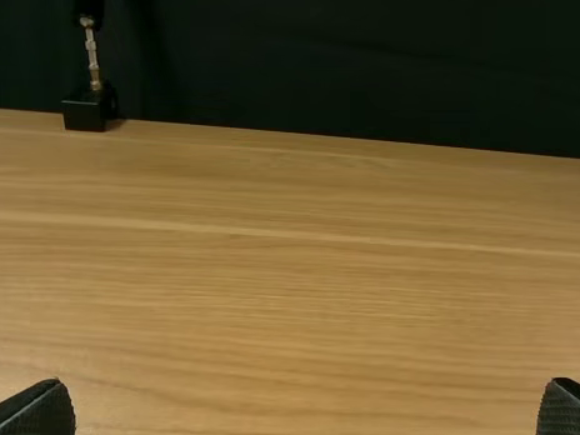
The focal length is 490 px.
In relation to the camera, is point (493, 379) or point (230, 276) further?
point (230, 276)

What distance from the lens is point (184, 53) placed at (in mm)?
670

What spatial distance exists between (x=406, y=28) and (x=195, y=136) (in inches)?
12.10

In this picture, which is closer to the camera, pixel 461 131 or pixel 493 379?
pixel 493 379

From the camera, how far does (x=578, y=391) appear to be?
0.264 feet

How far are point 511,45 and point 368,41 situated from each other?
187 mm

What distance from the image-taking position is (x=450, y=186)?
525 millimetres

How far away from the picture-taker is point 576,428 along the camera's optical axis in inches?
3.11

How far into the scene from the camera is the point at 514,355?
0.317m

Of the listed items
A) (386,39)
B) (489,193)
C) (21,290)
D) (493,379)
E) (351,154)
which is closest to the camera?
(493,379)

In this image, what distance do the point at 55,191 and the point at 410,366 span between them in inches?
13.69

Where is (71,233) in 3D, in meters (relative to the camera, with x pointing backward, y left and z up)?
(-0.398, 0.177, -0.013)

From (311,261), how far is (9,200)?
0.901ft

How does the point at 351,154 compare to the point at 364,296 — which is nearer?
the point at 364,296

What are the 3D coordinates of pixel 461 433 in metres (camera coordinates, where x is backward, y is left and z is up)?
(-0.264, -0.096, -0.120)

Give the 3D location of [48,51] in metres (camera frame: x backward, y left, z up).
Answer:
(-0.669, 0.329, 0.226)

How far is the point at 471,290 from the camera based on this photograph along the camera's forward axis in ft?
1.224

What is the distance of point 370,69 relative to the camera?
0.659 m

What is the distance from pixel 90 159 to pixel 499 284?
41.4 cm

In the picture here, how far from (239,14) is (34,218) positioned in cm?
38.0

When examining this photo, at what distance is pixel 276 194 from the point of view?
48.0 centimetres

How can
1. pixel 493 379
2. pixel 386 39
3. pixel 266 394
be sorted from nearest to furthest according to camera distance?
pixel 266 394 → pixel 493 379 → pixel 386 39

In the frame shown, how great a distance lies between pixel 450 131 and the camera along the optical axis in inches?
27.15
